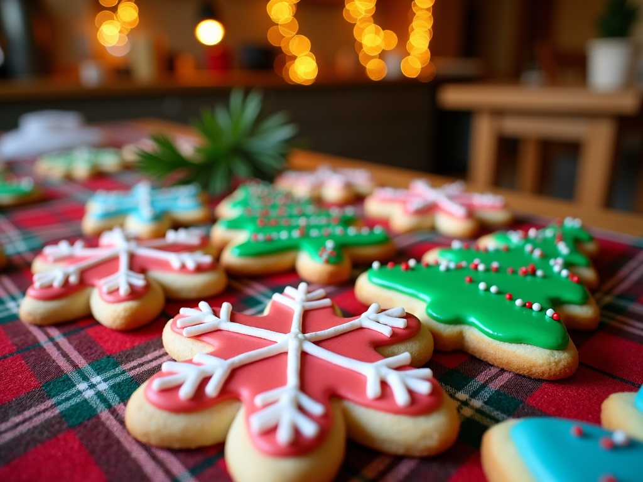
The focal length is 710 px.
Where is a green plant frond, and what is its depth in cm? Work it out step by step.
Location: (226, 145)
Edges: (142, 171), (294, 125)
Apparent span = sqrt((294 - 142)^2 + (171 - 125)^2) = 159 px
Actual span: about 9.5 cm
Distance from the camera = focal length * actual span / apparent span = 710 * 9.5 / 159 = 42.4 cm
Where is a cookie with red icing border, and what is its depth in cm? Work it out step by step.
Location: (119, 277)
Edges: (25, 295), (216, 264)
Apparent span = sqrt((216 - 25)^2 + (295 - 264)^2) = 193 px
Actual span: about 7.6 cm
Distance from the camera = focal length * actual span / apparent span = 710 * 7.6 / 193 = 28.0 cm
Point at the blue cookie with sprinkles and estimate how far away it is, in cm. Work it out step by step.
Location: (145, 209)
Edges: (83, 217), (206, 204)
Apparent span = sqrt((206 - 83)^2 + (217 - 204)^2) = 124 px
Actual span: about 6.4 cm
Distance from the camera = focal length * actual span / apparent span = 710 * 6.4 / 124 = 36.6 cm
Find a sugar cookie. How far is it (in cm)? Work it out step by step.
Location: (490, 305)
Edges: (365, 272), (594, 324)
Apparent span = sqrt((594 - 365)^2 + (324 - 272)^2) = 235 px
Actual span: about 8.6 cm
Distance from the camera = focal length * actual span / apparent span = 710 * 8.6 / 235 = 26.0 cm
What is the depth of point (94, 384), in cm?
23.8
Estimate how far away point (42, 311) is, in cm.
26.6
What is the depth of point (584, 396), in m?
0.232
